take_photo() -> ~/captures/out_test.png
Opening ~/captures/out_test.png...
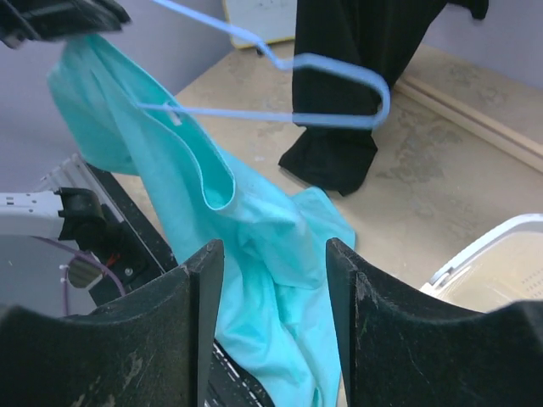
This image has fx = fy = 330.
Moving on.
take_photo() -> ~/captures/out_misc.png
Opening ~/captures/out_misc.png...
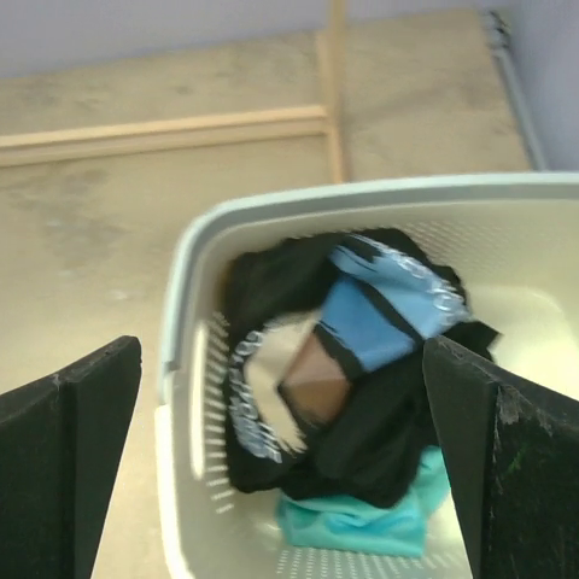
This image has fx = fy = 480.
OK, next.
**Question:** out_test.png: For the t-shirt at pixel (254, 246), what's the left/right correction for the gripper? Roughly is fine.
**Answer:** left: 3 centimeters

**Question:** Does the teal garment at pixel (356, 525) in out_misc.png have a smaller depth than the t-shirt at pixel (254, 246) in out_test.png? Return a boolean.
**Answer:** true

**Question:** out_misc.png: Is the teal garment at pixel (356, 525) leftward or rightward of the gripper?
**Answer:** right

